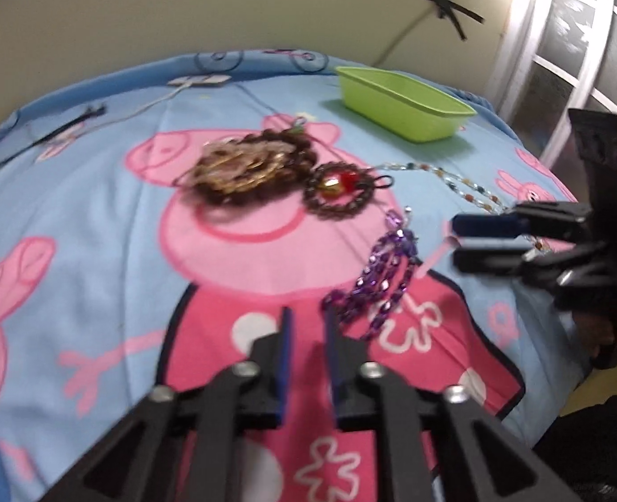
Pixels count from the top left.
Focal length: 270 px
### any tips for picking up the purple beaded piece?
Pinch several strands together gently and lift slowly so they don't snag or snap.

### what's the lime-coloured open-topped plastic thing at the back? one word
Tray

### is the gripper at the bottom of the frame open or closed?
It's open, with a gap between the two fingers.

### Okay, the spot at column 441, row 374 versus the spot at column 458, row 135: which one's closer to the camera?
The spot at column 441, row 374.

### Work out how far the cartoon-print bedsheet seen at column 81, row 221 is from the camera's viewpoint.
Approximately 15.0 cm.

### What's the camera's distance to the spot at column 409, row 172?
Approximately 24.5 cm.

